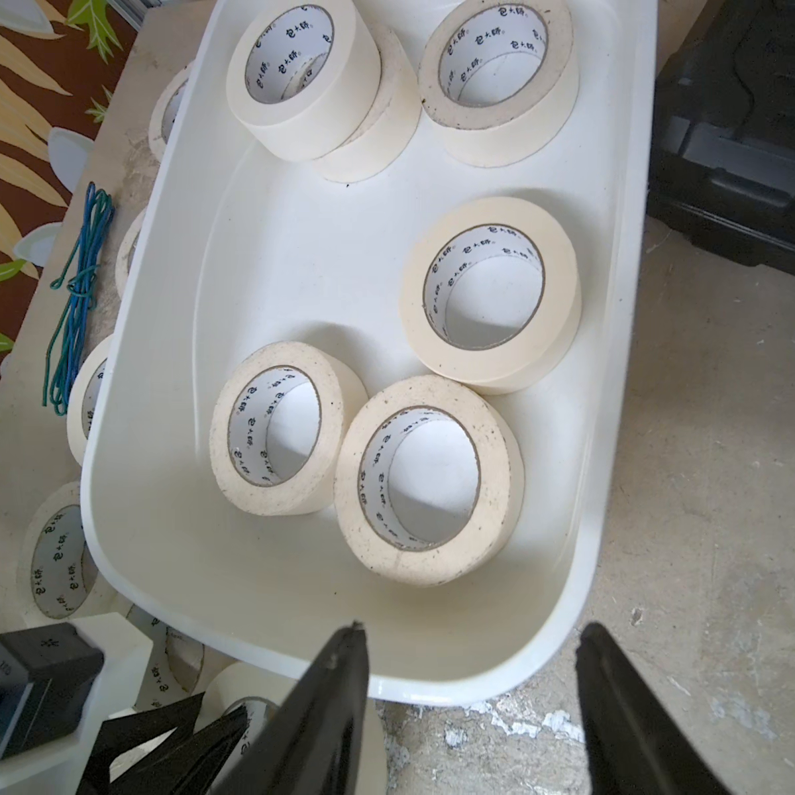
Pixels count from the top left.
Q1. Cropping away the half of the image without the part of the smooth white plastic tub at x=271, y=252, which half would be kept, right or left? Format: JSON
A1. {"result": "left"}

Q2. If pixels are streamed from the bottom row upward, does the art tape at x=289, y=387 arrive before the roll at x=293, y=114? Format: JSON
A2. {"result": "yes"}

